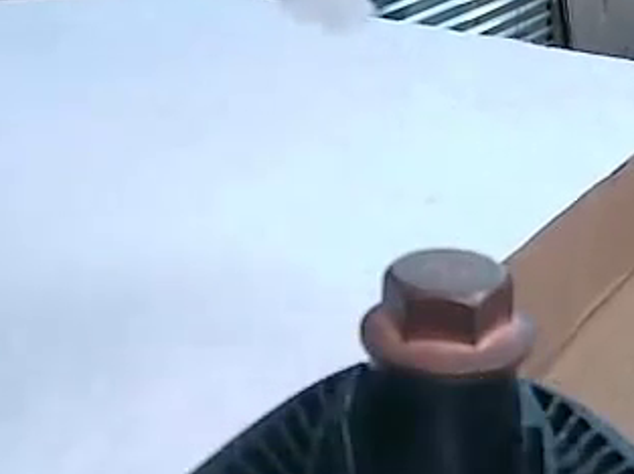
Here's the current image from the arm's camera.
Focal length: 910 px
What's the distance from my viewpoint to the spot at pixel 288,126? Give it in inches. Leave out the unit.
16.5
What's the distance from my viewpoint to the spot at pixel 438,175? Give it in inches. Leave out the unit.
14.1
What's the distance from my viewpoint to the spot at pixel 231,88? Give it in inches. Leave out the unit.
18.5
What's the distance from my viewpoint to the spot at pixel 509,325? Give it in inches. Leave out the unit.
4.7
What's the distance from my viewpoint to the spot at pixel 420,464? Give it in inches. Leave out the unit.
4.7
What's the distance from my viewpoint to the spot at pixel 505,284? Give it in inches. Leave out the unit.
4.6
